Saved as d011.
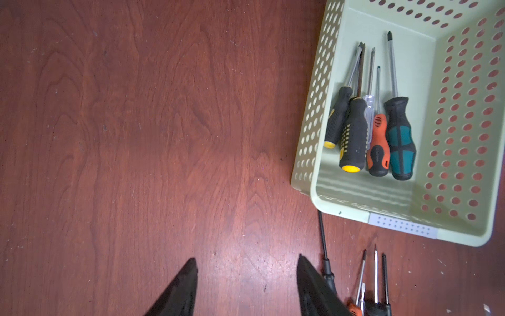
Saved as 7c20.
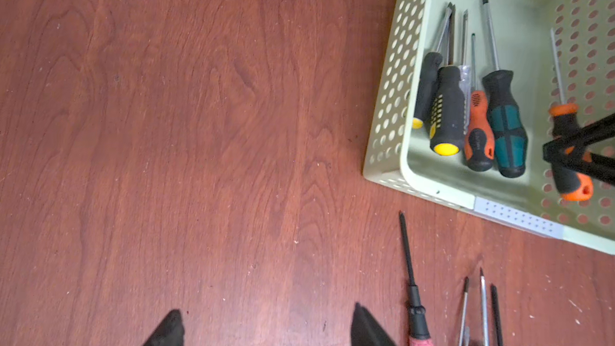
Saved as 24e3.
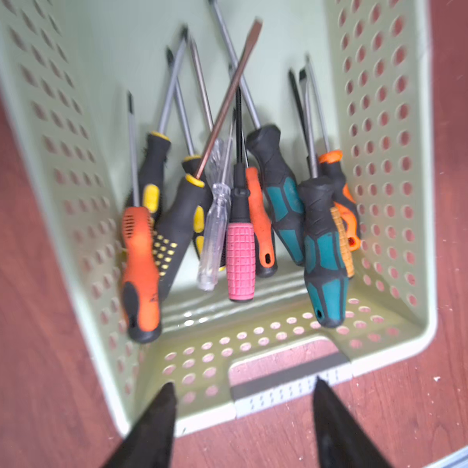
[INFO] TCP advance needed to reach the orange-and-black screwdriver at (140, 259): 3.4 inches
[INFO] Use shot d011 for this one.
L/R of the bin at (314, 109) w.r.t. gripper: Right
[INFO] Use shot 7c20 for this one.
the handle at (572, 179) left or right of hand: Right
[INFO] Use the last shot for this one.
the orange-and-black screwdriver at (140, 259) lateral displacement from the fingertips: 2.8 inches left
